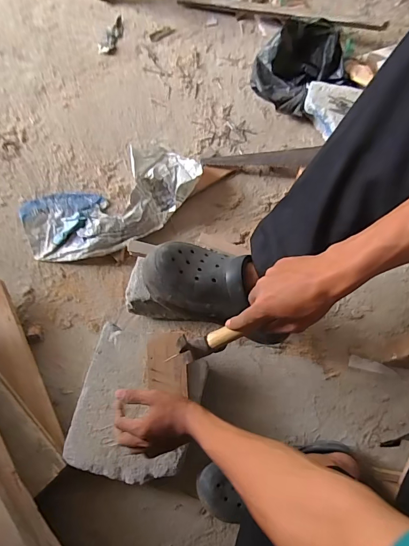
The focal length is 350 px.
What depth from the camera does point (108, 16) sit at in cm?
101.2

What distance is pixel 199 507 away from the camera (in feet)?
1.830

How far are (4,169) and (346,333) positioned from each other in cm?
80.1

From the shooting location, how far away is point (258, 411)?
60.6 centimetres

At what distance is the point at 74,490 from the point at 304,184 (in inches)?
24.49

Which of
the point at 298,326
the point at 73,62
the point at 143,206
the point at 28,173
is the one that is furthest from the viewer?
the point at 73,62

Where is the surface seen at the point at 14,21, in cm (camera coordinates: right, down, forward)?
(-44.9, -56.8, 100.8)

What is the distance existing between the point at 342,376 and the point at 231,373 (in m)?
0.214

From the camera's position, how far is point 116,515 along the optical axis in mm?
547

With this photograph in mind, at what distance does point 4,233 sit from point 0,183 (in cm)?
11.5

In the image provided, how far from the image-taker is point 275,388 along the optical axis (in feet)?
2.077

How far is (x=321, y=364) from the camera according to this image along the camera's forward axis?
654mm

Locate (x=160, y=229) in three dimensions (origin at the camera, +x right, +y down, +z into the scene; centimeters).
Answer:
(-8.8, -7.2, 76.1)

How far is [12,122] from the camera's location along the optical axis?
2.936 feet

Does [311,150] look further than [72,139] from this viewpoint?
No

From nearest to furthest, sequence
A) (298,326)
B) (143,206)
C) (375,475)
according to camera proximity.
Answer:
1. (298,326)
2. (375,475)
3. (143,206)

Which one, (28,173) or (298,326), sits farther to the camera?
(28,173)

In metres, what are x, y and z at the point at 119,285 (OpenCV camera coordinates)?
(-0.170, 0.039, 0.730)

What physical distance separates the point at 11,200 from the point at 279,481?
2.576 ft

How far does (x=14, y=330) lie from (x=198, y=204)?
45.3 cm

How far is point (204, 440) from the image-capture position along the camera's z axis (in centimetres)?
39.8

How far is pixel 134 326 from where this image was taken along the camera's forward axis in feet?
2.290

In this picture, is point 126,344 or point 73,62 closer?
point 126,344
